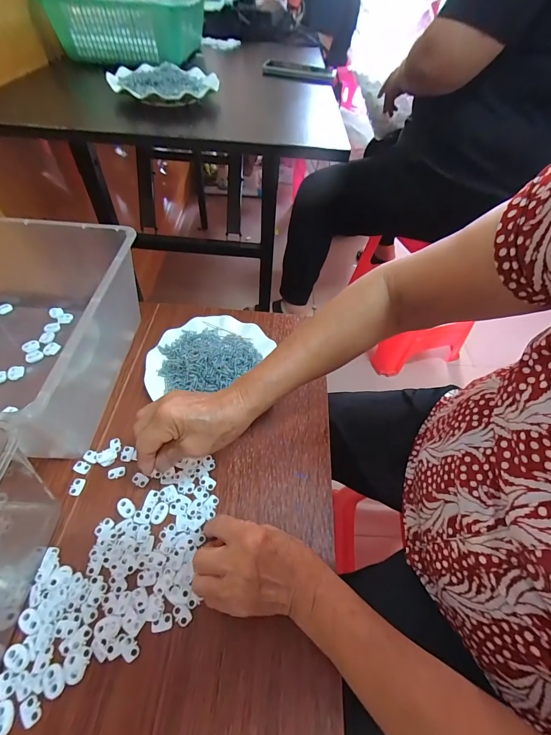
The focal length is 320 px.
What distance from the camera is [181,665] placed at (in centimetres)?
28.5

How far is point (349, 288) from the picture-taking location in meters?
0.329

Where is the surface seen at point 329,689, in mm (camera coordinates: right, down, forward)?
(48, 282, 283)

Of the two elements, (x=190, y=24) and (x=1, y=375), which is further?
(x=190, y=24)

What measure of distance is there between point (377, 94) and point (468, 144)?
0.415m

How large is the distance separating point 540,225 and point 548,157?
86.0cm

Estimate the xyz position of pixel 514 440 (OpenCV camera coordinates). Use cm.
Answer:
(16.6, 5.1, 22.5)

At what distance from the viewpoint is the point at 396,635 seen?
0.255 metres

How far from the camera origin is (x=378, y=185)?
914 millimetres

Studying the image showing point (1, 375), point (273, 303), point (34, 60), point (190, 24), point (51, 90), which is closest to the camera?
point (1, 375)

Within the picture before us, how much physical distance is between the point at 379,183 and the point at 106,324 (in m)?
0.825

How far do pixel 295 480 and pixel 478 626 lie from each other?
0.206m

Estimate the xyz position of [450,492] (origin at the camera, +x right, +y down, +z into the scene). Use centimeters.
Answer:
(15.5, 11.0, 28.7)

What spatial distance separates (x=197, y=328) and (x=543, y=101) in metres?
0.840

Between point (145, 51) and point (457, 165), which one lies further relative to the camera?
point (457, 165)

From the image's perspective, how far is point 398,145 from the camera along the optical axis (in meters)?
0.823

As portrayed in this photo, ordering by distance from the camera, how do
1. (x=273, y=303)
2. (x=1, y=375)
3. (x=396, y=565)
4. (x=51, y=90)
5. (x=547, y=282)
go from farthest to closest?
(x=273, y=303)
(x=51, y=90)
(x=1, y=375)
(x=396, y=565)
(x=547, y=282)

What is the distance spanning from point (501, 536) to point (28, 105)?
3.100 ft

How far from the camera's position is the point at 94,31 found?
0.661 meters

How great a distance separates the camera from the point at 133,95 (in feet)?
1.748

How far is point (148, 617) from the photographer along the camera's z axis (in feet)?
0.984

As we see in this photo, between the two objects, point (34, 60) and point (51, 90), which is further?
point (34, 60)

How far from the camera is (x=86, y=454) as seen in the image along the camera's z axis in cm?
39.2
